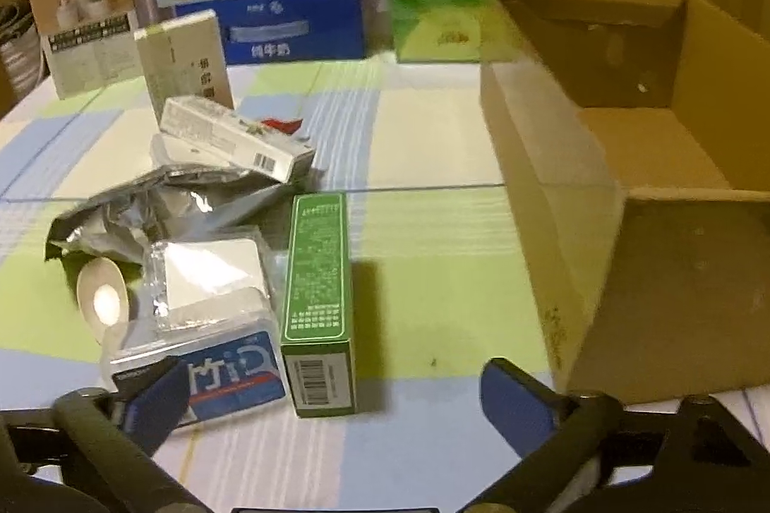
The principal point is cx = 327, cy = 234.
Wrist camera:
### xyz of the blue-and-white packet relative to the camera, in mm, axes x right, y up, z backward.
-51, -66, -241

